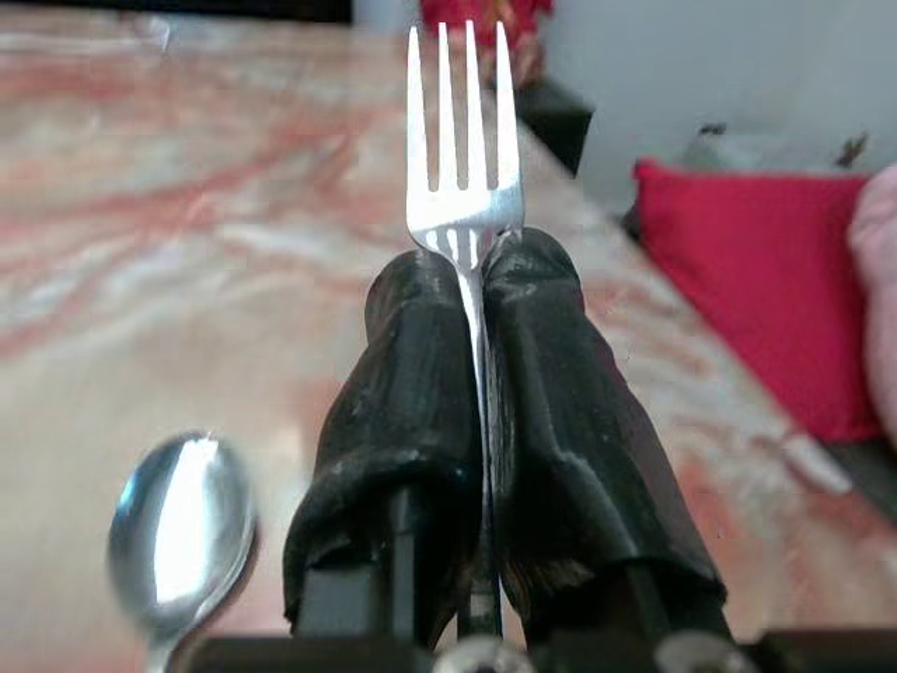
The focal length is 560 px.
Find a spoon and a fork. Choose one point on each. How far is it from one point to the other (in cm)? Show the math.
Spoon: pixel (182, 532), depth ≈ 15.5 cm
Fork: pixel (456, 223), depth ≈ 10.8 cm
Offset across the image ≈ 10.7 cm
Depth offset = 15.5 − 10.8 = 4.7 cm
Straight-line distance = √(offset across the image² + depth offset²) = √(10.7² + 4.7²) = 11.7 cm
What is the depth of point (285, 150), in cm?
40.0
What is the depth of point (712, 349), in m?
0.281
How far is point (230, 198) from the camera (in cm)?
33.8
